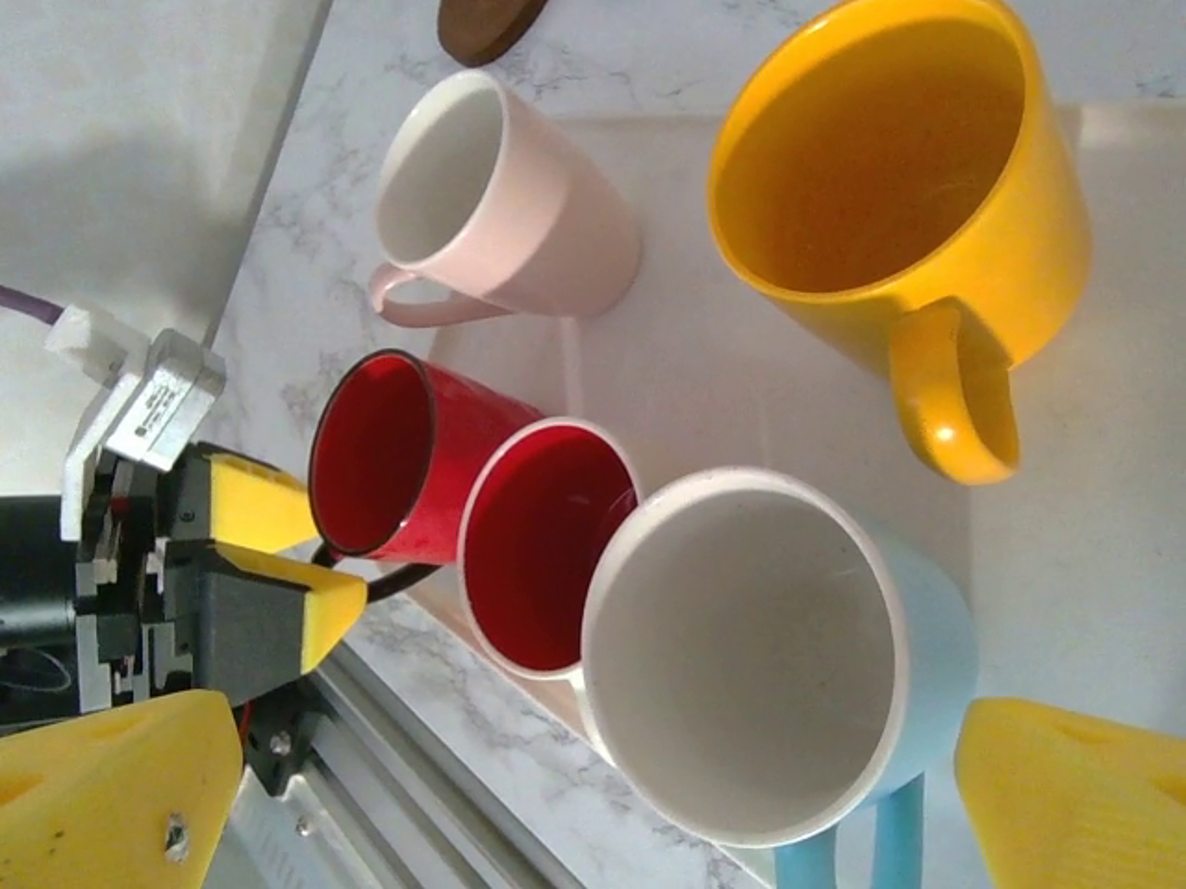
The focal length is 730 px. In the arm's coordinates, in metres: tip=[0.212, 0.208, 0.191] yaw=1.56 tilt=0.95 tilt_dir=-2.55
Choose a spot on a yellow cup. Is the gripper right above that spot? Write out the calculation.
Yellow cup: at (895, 195)
Going straight down, the gripper lands at: (956, 700)
Offset right in the image ≈ 0.009 m, ignoring height (the point only appears left of the landing spot because of the viewpoint)
Offset up in the image ≈ 0.165 m
Image right, in the arm's axes = (cos(yaw), sin(yaw)) = (cos(1.56), sin(1.56)) = (0.011, 1.000)
Image up, in the arm's axes = (-sin(yaw), cos(yaw)) = (-1.000, 0.011)
Move = offset right · image right + offset up · image up = 0.009 · (0.011, 1.000) + 0.165 · (-1.000, 0.011) = (-0.165, 0.011) m
New position = tip + move = (0.212, 0.208) + (-0.165, 0.011) = (0.047, 0.219) m
Distance to move = √((-0.165)² + 0.011²) = 0.165 m
Lined up (within 0.02 m)? 0.165 ≥ 0.02, so no
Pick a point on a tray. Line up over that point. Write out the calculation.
Tray: at (1064, 554)
Going straight down, the gripper lands at: (956, 700)
Offset right in the image ≈ 0.036 m
Offset up in the image ≈ 0.041 m
Image right, in the arm's axes = (cos(yaw), sin(yaw)) = (cos(1.56), sin(1.56)) = (0.011, 1.000)
Image up, in the arm's axes = (-sin(yaw), cos(yaw)) = (-1.000, 0.011)
Move = offset right · image right + offset up · image up = 0.036 · (0.011, 1.000) + 0.041 · (-1.000, 0.011) = (-0.041, 0.036) m
New position = tip + move = (0.212, 0.208) + (-0.041, 0.036) = (0.171, 0.244) m
Distance to move = √((-0.041)² + 0.036²) = 0.055 m
Lined up already (within 0.02 m)? 0.055 ≥ 0.02, so no
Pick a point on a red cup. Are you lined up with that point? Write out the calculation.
Red cup: at (410, 430)
Going straight down, the gripper lands at: (956, 700)
Offset right in the image ≈ -0.196 m
Offset up in the image ≈ 0.112 m
Image right, in the arm's axes = (cos(yaw), sin(yaw)) = (cos(1.56), sin(1.56)) = (0.011, 1.000)
Image up, in the arm's axes = (-sin(yaw), cos(yaw)) = (-1.000, 0.011)
Move = offset right · image right + offset up · image up = -0.196 · (0.011, 1.000) + 0.112 · (-1.000, 0.011) = (-0.114, -0.195) m
New position = tip + move = (0.212, 0.208) + (-0.114, -0.195) = (0.098, 0.013) m
Distance to move = √((-0.114)² + (-0.195)²) = 0.226 m
Lined up (within 0.02 m)? 0.226 ≥ 0.02, so no
